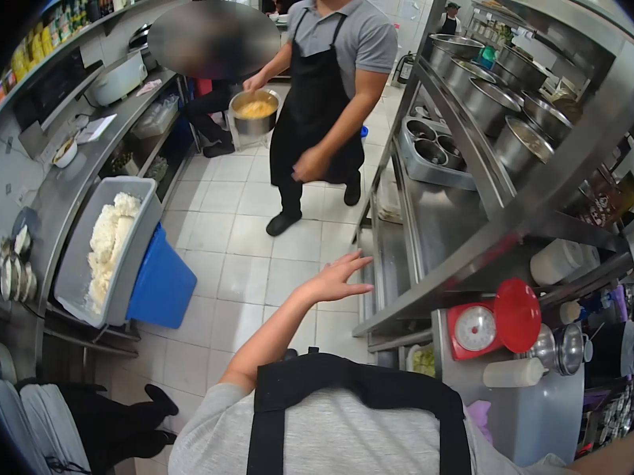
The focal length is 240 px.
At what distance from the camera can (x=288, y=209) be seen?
146.5 centimetres

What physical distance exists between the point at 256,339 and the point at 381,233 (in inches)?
29.31

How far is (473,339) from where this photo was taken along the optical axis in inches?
17.43

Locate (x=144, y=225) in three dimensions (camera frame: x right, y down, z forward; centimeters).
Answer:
(-65.6, -5.3, 75.7)

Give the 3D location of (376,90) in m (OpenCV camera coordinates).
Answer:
(0.180, -0.472, 0.660)

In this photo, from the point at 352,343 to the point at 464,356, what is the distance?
0.876m

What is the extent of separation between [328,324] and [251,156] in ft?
4.594

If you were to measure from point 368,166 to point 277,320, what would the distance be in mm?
1647

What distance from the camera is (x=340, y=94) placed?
31.06 inches

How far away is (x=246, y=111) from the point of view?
2.765 ft

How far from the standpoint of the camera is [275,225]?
4.908ft

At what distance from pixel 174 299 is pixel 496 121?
4.824ft

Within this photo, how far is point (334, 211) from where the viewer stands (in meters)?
1.620

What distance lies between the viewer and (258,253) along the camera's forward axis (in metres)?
1.471

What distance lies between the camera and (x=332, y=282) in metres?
0.399

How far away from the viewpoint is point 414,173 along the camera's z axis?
2.284ft

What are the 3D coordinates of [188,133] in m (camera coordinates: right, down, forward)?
(-1.016, -0.814, 1.595)
